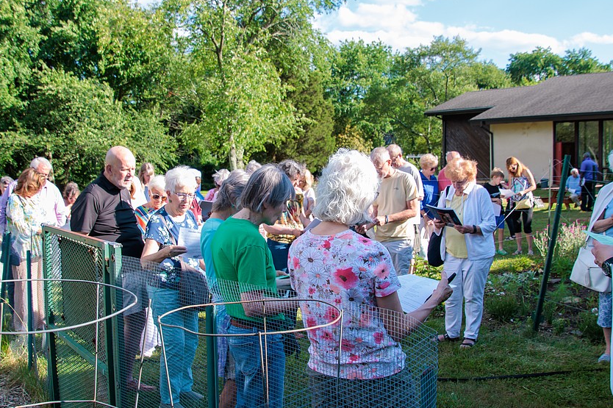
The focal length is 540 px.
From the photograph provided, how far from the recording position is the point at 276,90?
78.6 ft

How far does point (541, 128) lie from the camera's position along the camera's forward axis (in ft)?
77.3

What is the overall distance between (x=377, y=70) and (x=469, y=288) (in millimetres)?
50233

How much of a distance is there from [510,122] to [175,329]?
23065mm

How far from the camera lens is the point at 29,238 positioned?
5.83 metres

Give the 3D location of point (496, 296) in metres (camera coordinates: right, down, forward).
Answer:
(2.28, 1.11, 6.64)

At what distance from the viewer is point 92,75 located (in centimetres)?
2411

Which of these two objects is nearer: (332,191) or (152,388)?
(332,191)

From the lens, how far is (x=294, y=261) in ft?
8.70

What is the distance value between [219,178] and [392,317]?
489cm

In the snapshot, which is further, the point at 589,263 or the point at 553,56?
the point at 553,56

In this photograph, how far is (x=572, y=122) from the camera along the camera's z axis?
23.0m

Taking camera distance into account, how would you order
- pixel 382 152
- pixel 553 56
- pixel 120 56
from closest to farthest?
pixel 382 152
pixel 120 56
pixel 553 56

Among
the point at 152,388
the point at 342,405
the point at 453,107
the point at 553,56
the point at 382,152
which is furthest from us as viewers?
the point at 553,56

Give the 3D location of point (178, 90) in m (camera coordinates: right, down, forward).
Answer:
(-6.02, -5.35, 25.29)

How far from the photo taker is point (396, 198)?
19.6 feet

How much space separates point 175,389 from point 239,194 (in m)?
1.35

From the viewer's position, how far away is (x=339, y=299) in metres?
2.46

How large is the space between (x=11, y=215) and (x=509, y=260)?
23.9 feet

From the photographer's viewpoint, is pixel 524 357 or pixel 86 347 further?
pixel 524 357

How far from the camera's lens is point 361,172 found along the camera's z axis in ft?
8.99

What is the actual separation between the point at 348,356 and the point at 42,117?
72.6ft

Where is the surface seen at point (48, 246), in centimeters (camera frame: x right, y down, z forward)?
(-192, 32, 401)
